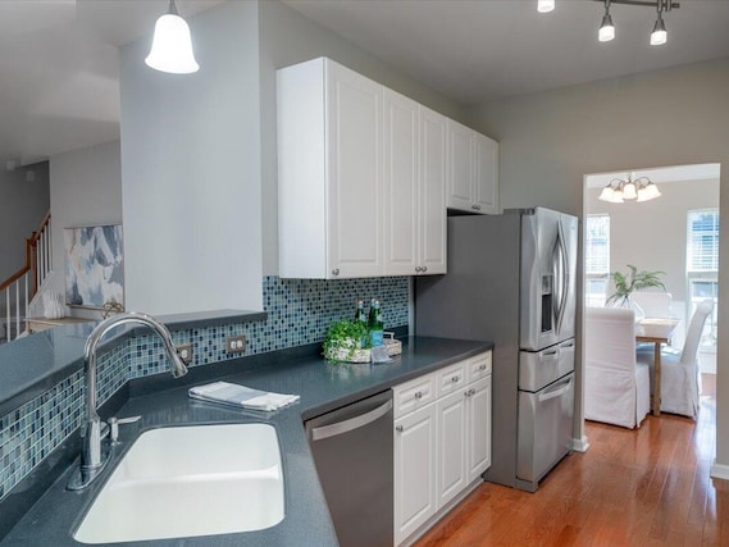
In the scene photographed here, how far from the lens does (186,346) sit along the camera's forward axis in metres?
2.07

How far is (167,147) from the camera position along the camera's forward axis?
276cm

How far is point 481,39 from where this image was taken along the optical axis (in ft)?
9.63

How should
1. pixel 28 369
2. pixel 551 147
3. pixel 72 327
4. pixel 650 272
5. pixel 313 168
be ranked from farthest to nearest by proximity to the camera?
1. pixel 650 272
2. pixel 551 147
3. pixel 313 168
4. pixel 72 327
5. pixel 28 369

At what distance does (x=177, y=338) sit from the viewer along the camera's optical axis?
6.68 ft

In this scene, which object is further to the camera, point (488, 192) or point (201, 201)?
point (488, 192)

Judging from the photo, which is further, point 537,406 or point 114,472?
point 537,406

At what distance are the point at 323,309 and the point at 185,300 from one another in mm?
753

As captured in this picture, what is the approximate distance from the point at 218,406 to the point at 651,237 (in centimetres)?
661

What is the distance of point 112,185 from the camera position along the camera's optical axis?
17.8 feet

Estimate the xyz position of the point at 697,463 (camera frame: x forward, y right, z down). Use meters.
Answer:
(3.49, 2.26, 1.29)

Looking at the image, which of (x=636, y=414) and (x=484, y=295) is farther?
(x=636, y=414)

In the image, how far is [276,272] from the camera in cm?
246

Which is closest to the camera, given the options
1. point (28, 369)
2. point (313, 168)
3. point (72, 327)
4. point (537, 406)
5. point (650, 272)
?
point (28, 369)

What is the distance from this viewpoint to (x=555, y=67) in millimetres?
3371

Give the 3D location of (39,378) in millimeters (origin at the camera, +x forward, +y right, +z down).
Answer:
(997, -657, 212)

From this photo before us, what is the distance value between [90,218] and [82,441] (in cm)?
515

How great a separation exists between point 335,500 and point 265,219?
1.27 m

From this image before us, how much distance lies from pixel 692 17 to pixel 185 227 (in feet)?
9.54

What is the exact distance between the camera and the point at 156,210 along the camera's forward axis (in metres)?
2.83

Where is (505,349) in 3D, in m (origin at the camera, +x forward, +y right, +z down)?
(3.09, 0.85, 0.46)

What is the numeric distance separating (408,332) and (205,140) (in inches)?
71.0

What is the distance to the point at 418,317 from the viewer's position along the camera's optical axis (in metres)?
3.46
